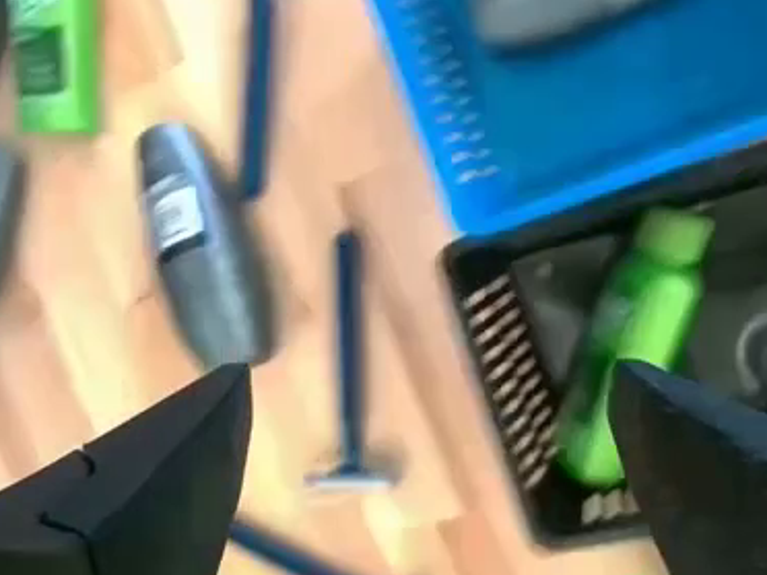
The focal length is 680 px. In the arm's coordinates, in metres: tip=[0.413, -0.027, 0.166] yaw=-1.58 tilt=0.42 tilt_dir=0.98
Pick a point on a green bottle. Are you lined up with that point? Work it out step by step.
Green bottle: at (648, 299)
Spot straight below the gripper: (558, 280)
Error right in the picture ≈ 0.033 m
Error up in the picture ≈ -0.002 m
Picture right, in the arm's axes = (cos(yaw), sin(yaw)) = (cos(-1.58), sin(-1.58)) = (-0.009, -1.000)
Picture up, in the arm's axes = (-sin(yaw), cos(yaw)) = (1.000, -0.009)
Move = error right × picture right + error up × picture up = 0.033 × (-0.009, -1.000) + (-0.002) × (1.000, -0.009) = (-0.002, -0.033) m
New position = tip + move = (0.413, -0.027) + (-0.002, -0.033) = (0.411, -0.060) m
Length of the move = √((-0.002)² + (-0.033)²) = 0.033 m
Lined up (within 0.02 m)? 0.033 ≥ 0.02, so no
